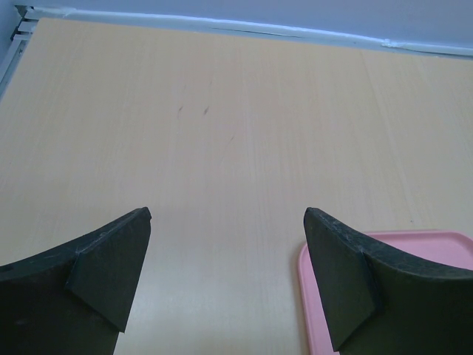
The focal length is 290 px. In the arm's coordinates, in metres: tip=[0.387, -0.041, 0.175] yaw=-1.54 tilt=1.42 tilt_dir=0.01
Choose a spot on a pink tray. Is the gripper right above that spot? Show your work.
Pink tray: at (446, 247)
Where the gripper would land: (215, 278)
Offset right in the image ≈ 0.261 m
Offset up in the image ≈ 0.036 m
Image right, in the arm's axes = (cos(yaw), sin(yaw)) = (cos(-1.54), sin(-1.54)) = (0.031, -1.000)
Image up, in the arm's axes = (-sin(yaw), cos(yaw)) = (1.000, 0.031)
Move = offset right × image right + offset up × image up = 0.261 × (0.031, -1.000) + 0.036 × (1.000, 0.031) = (0.044, -0.260) m
New position = tip + move = (0.387, -0.041) + (0.044, -0.260) = (0.431, -0.301) m
Length of the move = √(0.044² + (-0.260)²) = 0.264 m
Lined up (within 0.02 m)? 0.264 ≥ 0.02, so no
